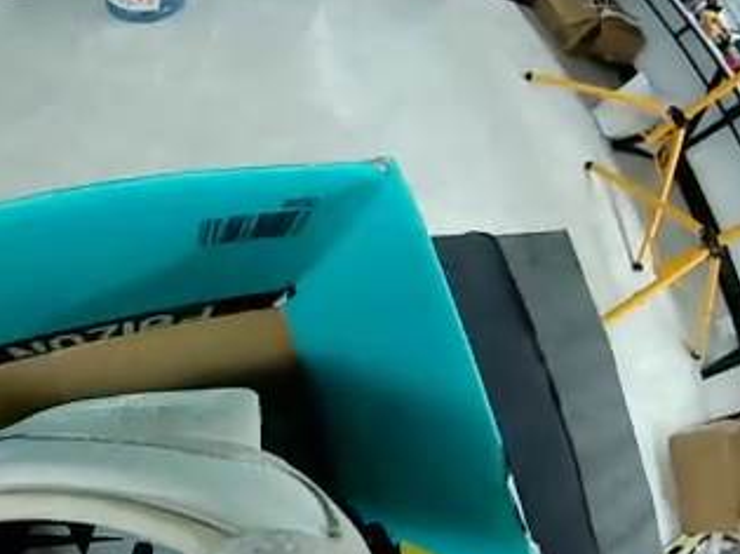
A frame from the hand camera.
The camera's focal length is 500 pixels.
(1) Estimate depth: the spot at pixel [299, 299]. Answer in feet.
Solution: about 0.9 ft
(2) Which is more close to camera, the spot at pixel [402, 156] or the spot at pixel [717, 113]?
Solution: the spot at pixel [402, 156]
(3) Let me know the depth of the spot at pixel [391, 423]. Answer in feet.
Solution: about 0.7 ft
